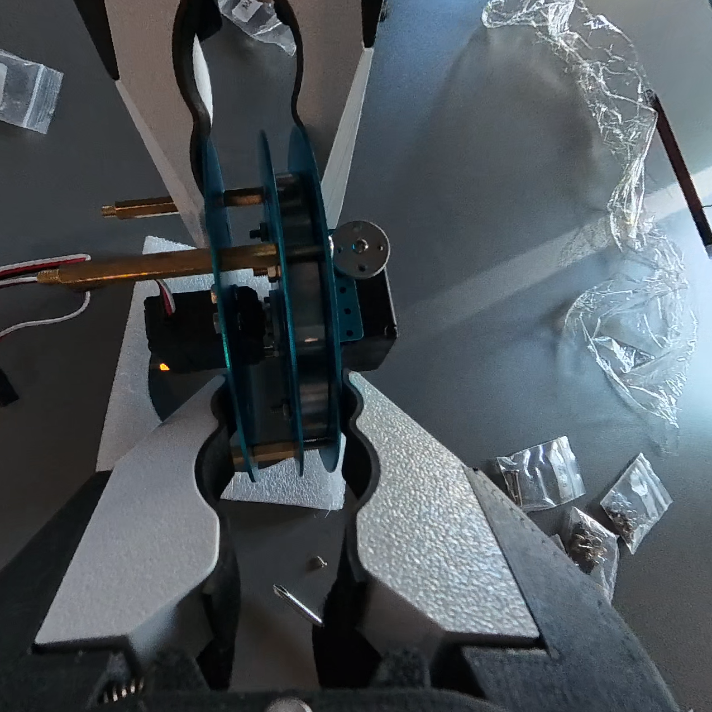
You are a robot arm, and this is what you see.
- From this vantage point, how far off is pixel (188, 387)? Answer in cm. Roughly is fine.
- 21 centimetres
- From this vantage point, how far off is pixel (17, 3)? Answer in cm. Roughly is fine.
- 23 centimetres
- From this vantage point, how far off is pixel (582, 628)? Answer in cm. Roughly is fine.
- 6 centimetres
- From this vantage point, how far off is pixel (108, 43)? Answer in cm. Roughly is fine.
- 14 centimetres
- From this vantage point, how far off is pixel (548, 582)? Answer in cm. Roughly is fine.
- 7 centimetres
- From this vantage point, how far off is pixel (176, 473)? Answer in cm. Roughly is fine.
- 9 centimetres
